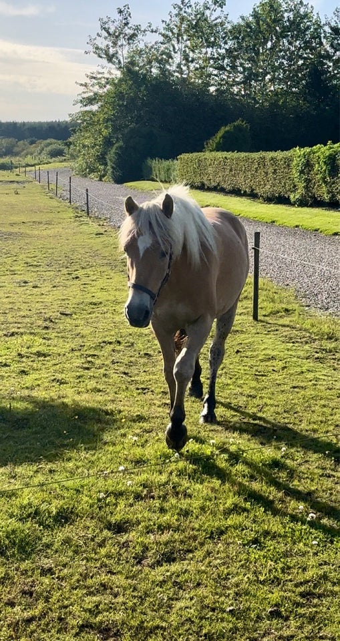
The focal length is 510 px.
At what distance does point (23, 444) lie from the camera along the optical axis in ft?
16.0

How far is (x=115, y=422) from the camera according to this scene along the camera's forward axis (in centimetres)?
535

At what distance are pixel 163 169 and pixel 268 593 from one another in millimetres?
43227

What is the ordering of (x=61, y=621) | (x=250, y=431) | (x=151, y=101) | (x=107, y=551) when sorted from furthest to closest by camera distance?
(x=151, y=101) → (x=250, y=431) → (x=107, y=551) → (x=61, y=621)

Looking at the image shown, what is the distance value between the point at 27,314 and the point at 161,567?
7348mm

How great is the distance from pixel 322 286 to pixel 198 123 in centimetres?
4690

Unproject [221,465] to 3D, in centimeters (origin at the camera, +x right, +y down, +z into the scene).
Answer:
(45, 127, 441)

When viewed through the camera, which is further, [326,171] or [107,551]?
[326,171]

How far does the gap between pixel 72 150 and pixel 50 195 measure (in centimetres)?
3249

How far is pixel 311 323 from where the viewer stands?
8773mm

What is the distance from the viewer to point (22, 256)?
15867mm

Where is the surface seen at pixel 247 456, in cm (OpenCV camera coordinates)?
(71, 124, 461)

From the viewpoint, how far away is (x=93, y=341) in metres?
8.17

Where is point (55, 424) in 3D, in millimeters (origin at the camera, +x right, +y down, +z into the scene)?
(-1204, 1088, 5293)

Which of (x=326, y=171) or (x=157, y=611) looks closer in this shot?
(x=157, y=611)

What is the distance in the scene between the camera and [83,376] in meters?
6.74

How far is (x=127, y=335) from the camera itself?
27.9 ft

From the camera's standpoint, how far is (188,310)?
14.7 feet

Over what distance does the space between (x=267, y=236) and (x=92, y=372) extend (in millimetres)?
12726

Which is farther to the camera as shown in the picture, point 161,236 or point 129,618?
point 161,236

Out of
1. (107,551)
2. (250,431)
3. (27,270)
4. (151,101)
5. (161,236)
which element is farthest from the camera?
(151,101)

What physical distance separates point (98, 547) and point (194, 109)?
184 ft

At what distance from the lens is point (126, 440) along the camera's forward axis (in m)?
4.93
